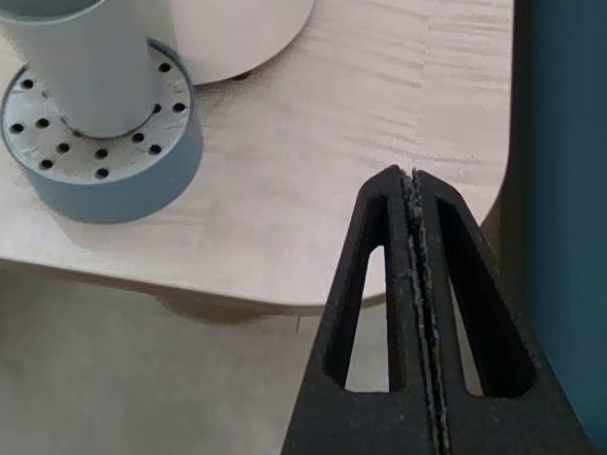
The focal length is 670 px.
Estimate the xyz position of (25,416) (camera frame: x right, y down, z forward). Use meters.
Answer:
(-0.452, 0.308, 1.119)

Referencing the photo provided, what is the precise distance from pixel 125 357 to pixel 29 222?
29.69 inches

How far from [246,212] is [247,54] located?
11.4 centimetres

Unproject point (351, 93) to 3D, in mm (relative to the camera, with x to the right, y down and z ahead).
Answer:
(36, -99, 494)

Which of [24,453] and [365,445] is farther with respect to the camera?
[24,453]

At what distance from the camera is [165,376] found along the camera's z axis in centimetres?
114.1

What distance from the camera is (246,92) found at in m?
0.495

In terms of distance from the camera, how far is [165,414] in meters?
1.113

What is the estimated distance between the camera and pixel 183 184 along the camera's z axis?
17.73 inches

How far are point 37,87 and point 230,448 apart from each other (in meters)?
0.789

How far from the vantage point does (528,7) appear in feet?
3.181

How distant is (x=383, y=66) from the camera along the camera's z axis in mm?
505

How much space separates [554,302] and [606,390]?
0.109 m

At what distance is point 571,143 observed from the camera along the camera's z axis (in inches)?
32.69

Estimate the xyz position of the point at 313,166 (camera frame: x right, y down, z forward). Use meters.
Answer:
(0.007, -0.042, 0.466)

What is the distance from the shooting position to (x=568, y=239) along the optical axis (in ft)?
2.522

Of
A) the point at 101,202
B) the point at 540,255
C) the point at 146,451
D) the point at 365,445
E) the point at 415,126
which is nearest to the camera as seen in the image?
the point at 365,445

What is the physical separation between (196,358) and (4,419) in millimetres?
319

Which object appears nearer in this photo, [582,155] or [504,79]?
[504,79]

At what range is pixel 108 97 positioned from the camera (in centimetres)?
38.8

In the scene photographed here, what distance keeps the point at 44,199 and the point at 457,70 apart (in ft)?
1.009

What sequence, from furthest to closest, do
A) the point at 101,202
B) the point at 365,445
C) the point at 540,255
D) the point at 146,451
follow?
the point at 146,451 → the point at 540,255 → the point at 101,202 → the point at 365,445

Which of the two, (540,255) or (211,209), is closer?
(211,209)
